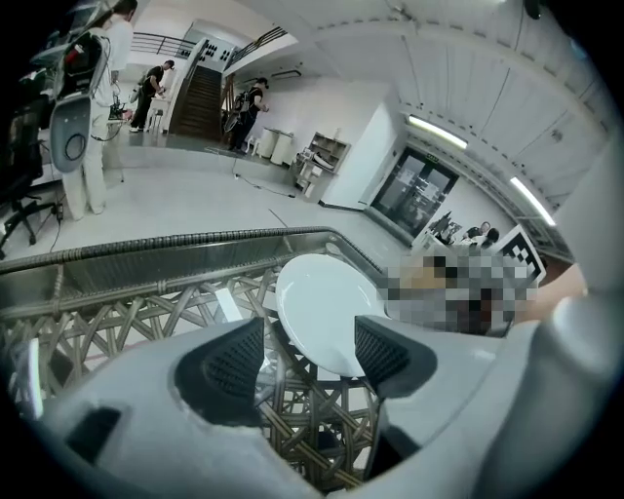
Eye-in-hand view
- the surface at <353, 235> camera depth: 2.50m.
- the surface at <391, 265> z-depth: 2.32m.
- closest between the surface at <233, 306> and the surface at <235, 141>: The surface at <233, 306>.
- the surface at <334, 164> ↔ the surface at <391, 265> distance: 2.12m.
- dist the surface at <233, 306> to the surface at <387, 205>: 5.26m.
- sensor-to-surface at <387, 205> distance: 4.48m.
